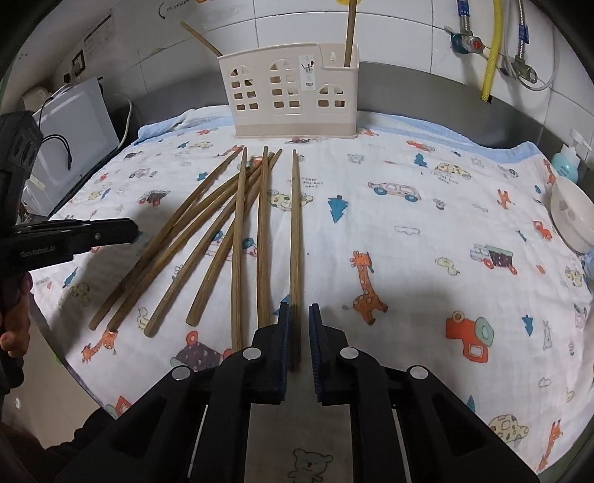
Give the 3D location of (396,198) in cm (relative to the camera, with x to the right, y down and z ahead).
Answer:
(9.5, -5.2, 19.9)

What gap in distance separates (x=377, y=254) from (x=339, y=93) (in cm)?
22.6

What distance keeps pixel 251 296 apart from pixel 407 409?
0.114 meters

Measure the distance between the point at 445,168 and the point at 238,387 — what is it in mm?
314

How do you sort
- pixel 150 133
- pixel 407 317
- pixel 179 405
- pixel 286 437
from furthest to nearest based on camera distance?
pixel 150 133 > pixel 407 317 > pixel 286 437 > pixel 179 405

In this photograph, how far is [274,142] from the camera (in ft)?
0.966

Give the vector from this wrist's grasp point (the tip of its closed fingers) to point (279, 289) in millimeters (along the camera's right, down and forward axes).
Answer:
(-12, -12, 19)

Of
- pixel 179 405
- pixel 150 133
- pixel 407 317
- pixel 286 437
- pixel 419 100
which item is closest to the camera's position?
pixel 179 405

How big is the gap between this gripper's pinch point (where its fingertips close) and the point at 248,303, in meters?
0.035

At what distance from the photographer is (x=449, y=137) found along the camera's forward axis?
318 millimetres

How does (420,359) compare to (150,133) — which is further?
(150,133)

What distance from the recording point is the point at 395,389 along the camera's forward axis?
0.063 metres

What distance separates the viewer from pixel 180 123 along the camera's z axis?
41.5 cm

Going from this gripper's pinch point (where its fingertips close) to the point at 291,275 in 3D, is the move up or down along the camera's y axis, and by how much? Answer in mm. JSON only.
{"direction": "up", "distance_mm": 22}

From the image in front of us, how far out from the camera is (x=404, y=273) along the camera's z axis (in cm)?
14.7

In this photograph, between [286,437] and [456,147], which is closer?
[286,437]

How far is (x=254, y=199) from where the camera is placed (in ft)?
0.692

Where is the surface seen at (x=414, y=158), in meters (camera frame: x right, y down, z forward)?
(0.154, -0.123, 0.251)

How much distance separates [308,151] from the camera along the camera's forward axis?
266mm

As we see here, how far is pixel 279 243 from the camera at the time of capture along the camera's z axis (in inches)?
6.81

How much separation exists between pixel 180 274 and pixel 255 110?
0.256 m

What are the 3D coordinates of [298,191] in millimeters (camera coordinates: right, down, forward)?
(2, -58, 209)

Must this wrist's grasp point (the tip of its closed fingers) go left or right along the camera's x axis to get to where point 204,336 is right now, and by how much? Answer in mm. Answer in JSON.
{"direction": "left", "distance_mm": 59}

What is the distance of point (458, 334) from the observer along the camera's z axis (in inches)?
4.44

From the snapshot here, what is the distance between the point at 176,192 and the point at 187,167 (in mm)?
63

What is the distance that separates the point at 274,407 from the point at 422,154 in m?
0.327

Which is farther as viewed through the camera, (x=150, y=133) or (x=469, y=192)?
(x=150, y=133)
